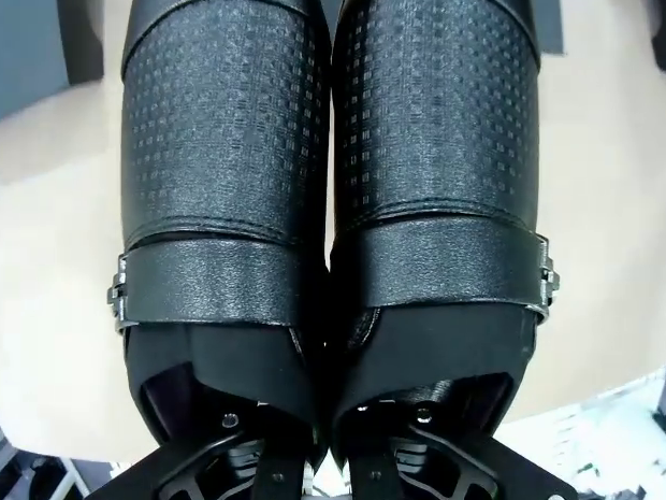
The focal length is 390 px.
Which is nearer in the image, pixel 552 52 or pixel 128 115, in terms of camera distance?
pixel 128 115

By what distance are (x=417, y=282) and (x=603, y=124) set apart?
1.235 feet

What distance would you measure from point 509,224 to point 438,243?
0.022 metres

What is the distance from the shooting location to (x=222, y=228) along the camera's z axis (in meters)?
0.088

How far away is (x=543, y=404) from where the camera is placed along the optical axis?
14.97 inches

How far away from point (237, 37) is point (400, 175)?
5.6 centimetres

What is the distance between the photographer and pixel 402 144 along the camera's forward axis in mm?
95

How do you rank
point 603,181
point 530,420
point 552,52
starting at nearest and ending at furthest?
point 552,52, point 603,181, point 530,420

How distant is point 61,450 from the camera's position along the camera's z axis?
36.7cm

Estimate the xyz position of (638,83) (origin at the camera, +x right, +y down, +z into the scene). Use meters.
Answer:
(0.346, -0.189, 0.313)

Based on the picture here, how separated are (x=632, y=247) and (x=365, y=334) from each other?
0.419m

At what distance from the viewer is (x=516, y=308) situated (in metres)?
0.091

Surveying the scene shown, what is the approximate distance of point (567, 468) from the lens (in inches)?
22.01

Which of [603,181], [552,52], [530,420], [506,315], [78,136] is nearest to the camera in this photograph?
[506,315]

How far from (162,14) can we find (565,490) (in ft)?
0.558

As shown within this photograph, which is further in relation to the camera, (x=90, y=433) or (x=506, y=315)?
(x=90, y=433)

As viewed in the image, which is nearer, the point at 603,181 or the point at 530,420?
the point at 603,181

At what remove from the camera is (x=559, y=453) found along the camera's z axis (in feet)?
1.849

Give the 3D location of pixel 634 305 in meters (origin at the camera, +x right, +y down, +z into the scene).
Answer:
(0.361, 0.066, 0.364)

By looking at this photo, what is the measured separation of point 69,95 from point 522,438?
0.779 meters

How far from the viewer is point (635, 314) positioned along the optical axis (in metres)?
0.367

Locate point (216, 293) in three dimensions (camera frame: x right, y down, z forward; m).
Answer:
(-0.026, 0.010, 0.085)

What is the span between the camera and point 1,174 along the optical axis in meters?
0.298
